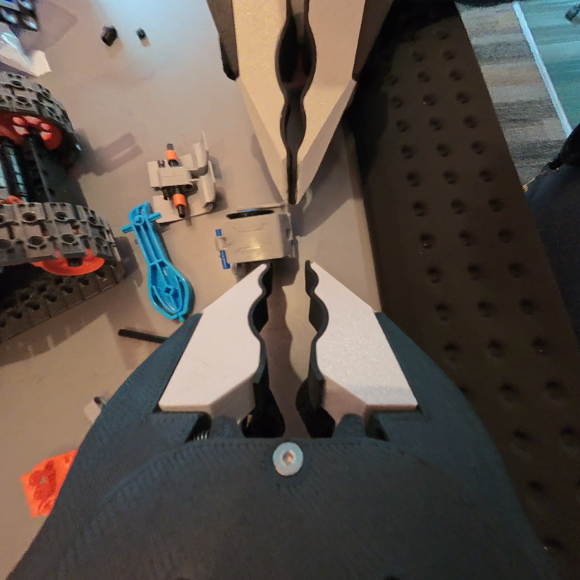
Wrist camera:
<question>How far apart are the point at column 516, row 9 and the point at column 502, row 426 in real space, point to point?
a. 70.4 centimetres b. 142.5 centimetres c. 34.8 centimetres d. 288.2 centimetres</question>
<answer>d.</answer>
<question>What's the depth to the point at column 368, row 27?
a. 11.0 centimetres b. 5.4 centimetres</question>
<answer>a.</answer>
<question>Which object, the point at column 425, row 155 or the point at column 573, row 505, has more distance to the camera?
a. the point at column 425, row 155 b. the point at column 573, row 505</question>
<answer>a.</answer>
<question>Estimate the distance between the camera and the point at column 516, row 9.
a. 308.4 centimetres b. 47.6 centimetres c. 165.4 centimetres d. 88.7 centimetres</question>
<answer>c.</answer>
